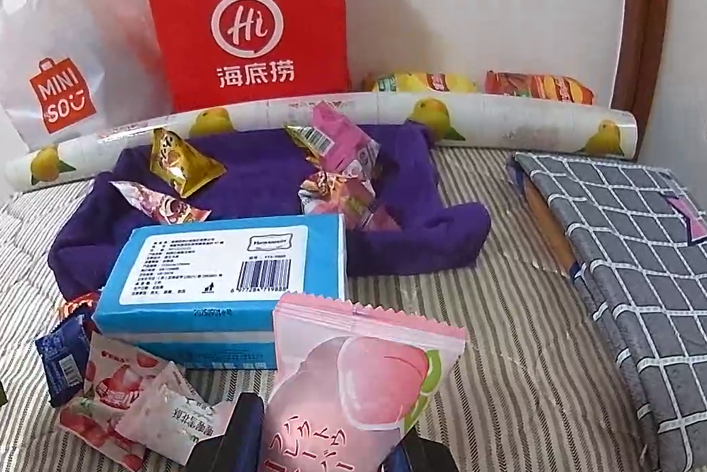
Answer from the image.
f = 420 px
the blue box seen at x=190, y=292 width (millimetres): 98
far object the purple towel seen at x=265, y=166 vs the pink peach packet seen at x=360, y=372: purple towel
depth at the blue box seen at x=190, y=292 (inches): 9.3
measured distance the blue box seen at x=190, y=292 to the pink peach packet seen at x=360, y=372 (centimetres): 16.1
